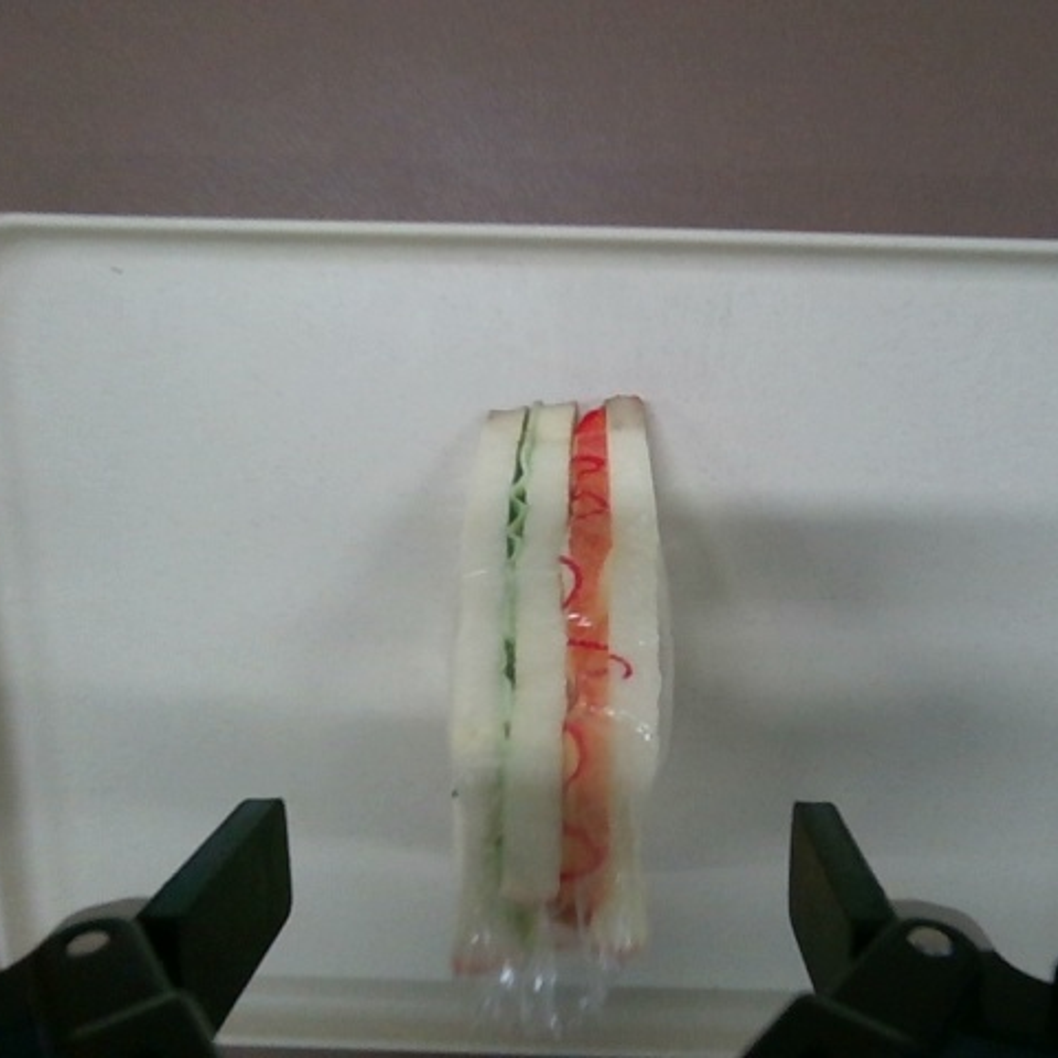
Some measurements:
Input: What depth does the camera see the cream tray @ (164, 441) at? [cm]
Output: 25.8 cm
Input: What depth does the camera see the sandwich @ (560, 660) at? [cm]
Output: 19.6 cm
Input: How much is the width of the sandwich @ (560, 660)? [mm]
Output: 49 mm
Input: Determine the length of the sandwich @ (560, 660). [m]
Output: 0.144 m
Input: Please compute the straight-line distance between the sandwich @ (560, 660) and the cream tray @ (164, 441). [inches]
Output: 5.9 in
